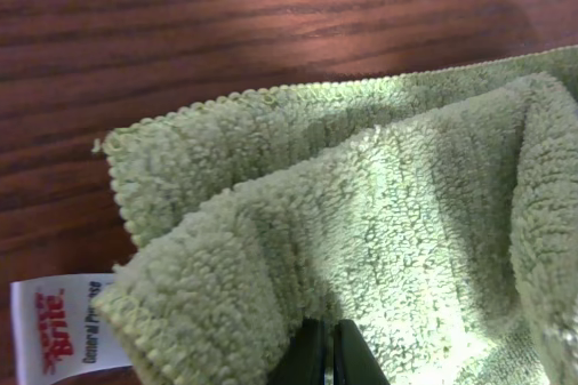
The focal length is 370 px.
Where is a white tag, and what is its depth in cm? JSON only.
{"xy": [65, 343], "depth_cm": 7.6}
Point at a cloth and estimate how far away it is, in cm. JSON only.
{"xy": [446, 206], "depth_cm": 10.0}
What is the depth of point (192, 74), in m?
0.087
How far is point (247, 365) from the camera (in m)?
0.072
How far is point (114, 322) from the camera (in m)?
0.060
